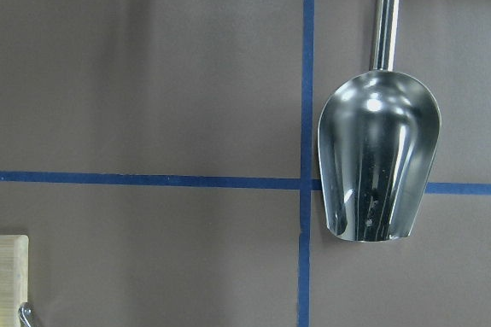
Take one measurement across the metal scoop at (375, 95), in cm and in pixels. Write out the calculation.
Actual span: about 8.1 cm
Edges: (337, 88), (438, 107)
Apparent span = sqrt((438 - 337)^2 + (107 - 88)^2) = 103 px
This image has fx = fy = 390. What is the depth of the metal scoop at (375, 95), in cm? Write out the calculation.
Depth = focal length * actual span / apparent span = 390 * 8.1 / 103 = 30.7 cm
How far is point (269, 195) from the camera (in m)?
0.364
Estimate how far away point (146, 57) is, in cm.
38.0
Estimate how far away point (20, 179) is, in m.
0.380
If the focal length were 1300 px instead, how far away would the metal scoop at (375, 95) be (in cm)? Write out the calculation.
Depth = focal length * actual span / apparent span = 1300 * 8.1 / 103 = 102.2 cm
